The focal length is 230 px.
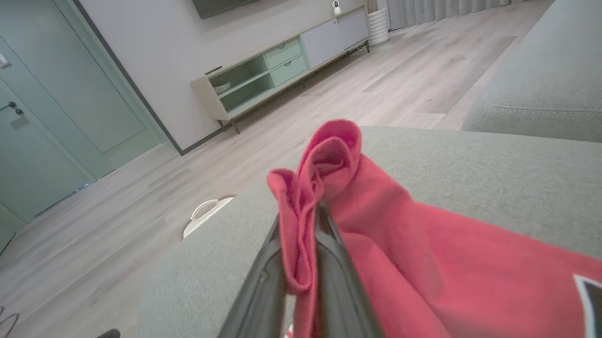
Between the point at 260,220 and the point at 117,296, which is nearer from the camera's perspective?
the point at 260,220

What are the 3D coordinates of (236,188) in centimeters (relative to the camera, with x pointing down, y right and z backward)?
(10.6, -34.5, -124.9)

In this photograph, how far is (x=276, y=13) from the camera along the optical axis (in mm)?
2403

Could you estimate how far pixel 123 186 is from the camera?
2.016 m

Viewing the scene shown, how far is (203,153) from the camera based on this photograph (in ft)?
6.438

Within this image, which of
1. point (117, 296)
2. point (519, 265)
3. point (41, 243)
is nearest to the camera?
point (519, 265)

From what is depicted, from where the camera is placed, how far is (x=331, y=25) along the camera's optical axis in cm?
241.5

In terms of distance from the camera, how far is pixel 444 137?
13.10 inches

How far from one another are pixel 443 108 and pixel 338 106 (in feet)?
2.346

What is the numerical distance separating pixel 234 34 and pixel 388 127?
2235 millimetres

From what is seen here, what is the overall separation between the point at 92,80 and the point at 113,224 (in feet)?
5.409

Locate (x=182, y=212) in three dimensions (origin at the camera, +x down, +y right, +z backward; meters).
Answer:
(0.239, -0.644, -1.247)

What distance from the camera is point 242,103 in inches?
83.03

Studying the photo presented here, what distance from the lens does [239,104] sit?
6.980 feet

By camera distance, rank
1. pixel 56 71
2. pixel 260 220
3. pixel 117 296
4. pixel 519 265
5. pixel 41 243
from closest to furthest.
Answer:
pixel 519 265 < pixel 260 220 < pixel 117 296 < pixel 41 243 < pixel 56 71

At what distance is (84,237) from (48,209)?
4.606 feet

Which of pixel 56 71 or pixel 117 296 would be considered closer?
pixel 117 296

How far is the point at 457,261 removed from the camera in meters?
0.151

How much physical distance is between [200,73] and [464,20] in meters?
2.797

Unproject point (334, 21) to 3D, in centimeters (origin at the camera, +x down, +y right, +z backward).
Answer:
(-148.3, 33.6, -243.4)

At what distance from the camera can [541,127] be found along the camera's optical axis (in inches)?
14.18

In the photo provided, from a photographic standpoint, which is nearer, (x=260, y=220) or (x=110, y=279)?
(x=260, y=220)

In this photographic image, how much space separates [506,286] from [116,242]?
1.648 meters
